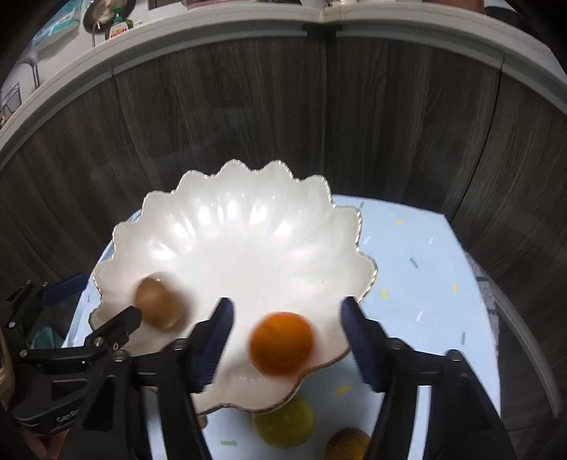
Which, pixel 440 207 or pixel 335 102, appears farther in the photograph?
pixel 335 102

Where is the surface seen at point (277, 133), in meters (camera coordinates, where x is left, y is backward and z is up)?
(0.021, -0.461, 0.255)

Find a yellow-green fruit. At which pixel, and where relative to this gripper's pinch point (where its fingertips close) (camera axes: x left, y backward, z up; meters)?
(285, 423), offset (0.002, 0.018, -0.086)

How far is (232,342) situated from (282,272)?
0.09m

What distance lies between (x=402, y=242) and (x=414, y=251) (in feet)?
0.07

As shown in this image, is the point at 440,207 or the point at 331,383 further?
the point at 440,207

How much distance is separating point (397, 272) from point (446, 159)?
213mm

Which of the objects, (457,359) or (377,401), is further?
(377,401)

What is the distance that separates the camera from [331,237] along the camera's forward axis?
0.22 meters

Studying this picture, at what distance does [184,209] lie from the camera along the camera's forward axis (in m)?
0.27

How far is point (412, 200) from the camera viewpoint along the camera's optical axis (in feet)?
1.21

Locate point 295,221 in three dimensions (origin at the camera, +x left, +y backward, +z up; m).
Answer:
(-0.011, -0.257, 0.027)

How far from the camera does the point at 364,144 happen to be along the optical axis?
418mm

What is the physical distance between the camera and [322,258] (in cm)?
22.6

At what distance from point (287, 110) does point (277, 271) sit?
383 millimetres

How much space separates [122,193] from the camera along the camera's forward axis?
0.35 meters

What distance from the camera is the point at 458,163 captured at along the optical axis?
0.799 feet

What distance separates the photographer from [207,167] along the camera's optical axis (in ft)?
1.42
